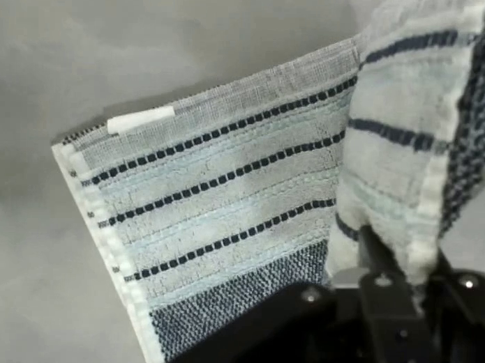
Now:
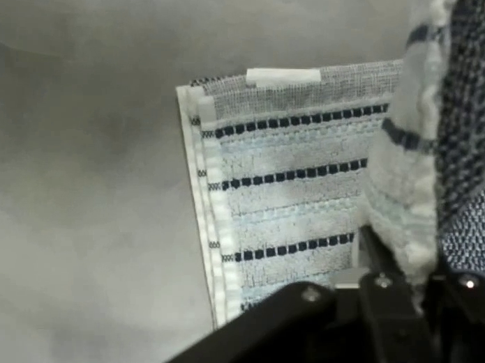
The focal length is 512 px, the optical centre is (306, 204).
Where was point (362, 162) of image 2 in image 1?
[229, 175]
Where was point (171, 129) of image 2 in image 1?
[53, 185]
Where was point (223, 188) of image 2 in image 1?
[111, 224]
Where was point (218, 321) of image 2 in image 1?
[136, 329]
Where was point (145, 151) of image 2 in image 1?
[35, 210]
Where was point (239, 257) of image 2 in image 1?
[138, 276]
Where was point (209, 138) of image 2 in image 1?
[87, 186]
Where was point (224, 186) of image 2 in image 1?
[111, 222]
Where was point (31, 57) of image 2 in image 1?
out of view
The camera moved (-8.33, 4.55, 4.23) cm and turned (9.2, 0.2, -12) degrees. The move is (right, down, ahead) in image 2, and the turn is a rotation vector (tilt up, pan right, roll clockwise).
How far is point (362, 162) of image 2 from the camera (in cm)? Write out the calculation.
Match in image 1: (229, 175)
Lens distortion: small
With the camera's turn undone = (229, 175) rotated by (-9.2, -0.2, 12) degrees = (226, 241)
Parallax in x = 226 - 362 = -136 px
Pixels from centre = 226 - 306 = -80 px
Depth = (focal length * move right - pixels from centre * move ahead) / parallax = (512 * (-8.33) - (-80) * 4.23) / (-136) = (-4264.96 - (-338.4)) / (-136) = -3926.56 / (-136) = 28.9 cm
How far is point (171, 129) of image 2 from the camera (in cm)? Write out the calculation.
Match in image 1: (53, 185)
Lens distortion: small
With the camera's turn undone = (53, 185) rotated by (-9.2, -0.2, 12) degrees = (52, 214)
Parallax in x = 52 - 171 = -119 px
Pixels from centre = 52 - 306 = -254 px
Depth = (focal length * move right - pixels from centre * move ahead) / parallax = (512 * (-8.33) - (-254) * 4.23) / (-119) = (-4264.96 - (-1074.42)) / (-119) = -3190.54 / (-119) = 26.8 cm
